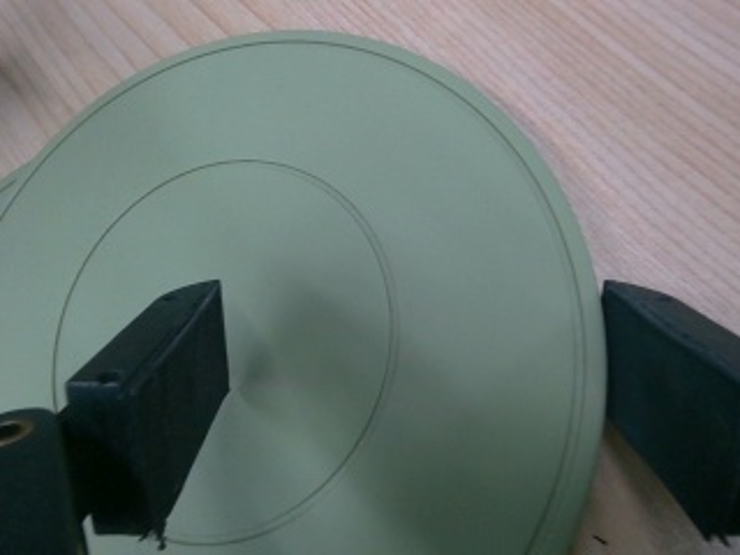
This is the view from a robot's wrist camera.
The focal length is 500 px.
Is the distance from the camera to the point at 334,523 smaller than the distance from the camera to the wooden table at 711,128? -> Yes
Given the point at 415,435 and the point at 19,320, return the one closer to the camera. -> The point at 415,435
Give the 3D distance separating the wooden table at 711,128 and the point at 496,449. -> Approx. 0.087 meters
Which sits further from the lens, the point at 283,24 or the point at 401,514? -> The point at 283,24
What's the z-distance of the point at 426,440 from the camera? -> Approx. 0.085 meters
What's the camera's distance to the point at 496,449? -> Approx. 0.084 meters
